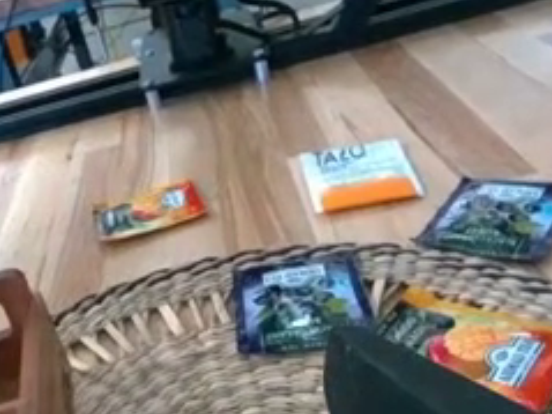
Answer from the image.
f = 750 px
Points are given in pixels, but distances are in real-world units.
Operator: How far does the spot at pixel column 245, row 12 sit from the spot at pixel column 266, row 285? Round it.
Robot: around 48 cm
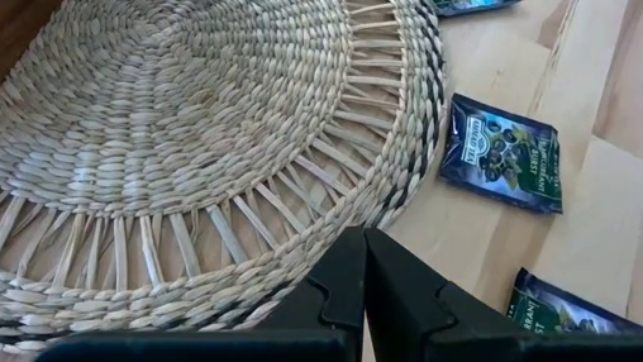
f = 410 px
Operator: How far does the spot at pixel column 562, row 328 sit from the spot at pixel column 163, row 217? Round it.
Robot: around 22 cm
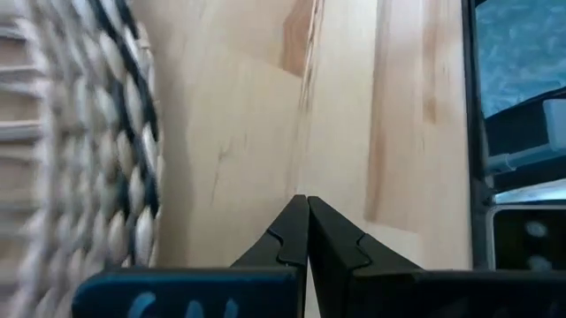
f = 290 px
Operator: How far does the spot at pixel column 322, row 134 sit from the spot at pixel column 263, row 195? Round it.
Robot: around 4 cm
